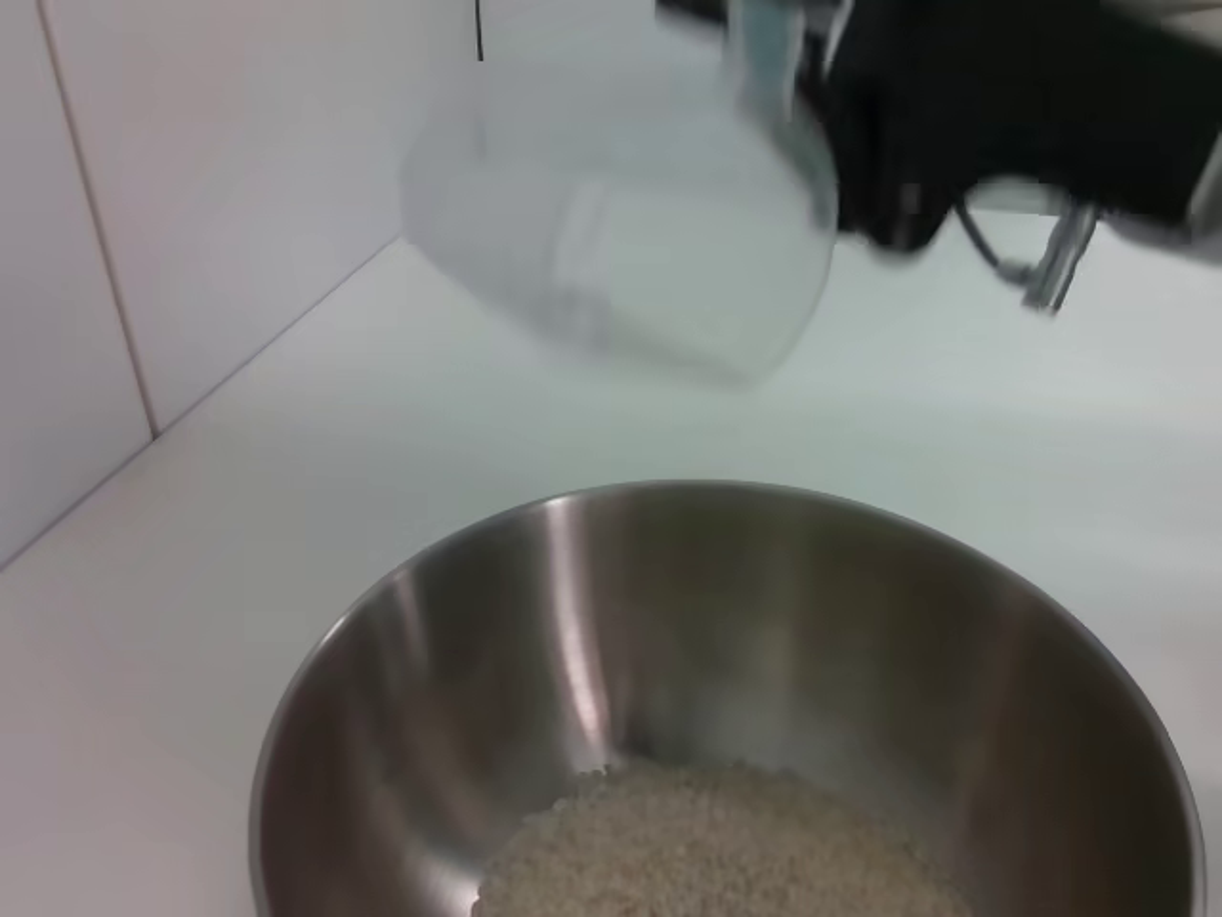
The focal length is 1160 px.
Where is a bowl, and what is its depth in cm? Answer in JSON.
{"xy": [821, 639], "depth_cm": 38.0}
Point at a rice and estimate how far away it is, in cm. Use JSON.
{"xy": [652, 841], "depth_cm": 36.4}
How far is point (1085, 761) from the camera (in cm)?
31.5
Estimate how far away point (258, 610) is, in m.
0.46
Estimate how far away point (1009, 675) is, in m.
0.34
